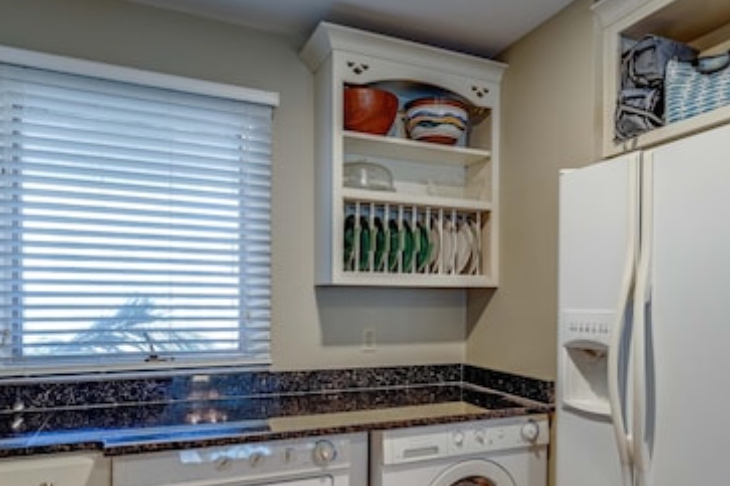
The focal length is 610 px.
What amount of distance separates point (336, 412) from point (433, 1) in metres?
1.65

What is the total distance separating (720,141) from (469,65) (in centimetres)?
151

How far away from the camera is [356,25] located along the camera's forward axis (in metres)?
2.74

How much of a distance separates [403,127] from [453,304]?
2.92ft

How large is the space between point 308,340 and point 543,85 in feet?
4.95

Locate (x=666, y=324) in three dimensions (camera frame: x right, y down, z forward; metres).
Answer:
(0.82, 0.22, 1.54)

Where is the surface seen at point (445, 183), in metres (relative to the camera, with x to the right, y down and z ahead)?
(0.41, -0.29, 3.02)

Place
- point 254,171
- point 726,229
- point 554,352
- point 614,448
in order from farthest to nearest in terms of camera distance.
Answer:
1. point 254,171
2. point 554,352
3. point 614,448
4. point 726,229

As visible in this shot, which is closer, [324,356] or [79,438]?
[79,438]

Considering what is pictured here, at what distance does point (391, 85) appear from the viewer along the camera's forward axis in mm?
3016

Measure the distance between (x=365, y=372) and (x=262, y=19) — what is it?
1.58 metres

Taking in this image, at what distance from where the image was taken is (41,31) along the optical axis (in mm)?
2542

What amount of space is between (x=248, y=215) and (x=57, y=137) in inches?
28.3

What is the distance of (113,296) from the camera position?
99.7 inches

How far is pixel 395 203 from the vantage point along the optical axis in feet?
8.95

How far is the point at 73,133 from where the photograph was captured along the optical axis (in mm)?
2530

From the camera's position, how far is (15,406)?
236cm

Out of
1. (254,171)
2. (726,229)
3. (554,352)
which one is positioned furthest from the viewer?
(254,171)

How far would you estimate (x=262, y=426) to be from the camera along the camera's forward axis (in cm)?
207

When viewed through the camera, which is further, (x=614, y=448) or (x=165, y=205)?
(x=165, y=205)

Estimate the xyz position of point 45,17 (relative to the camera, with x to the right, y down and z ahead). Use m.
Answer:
(-1.14, -0.81, 2.56)

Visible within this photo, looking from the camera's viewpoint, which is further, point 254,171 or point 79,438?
point 254,171

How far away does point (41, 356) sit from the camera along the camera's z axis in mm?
2425
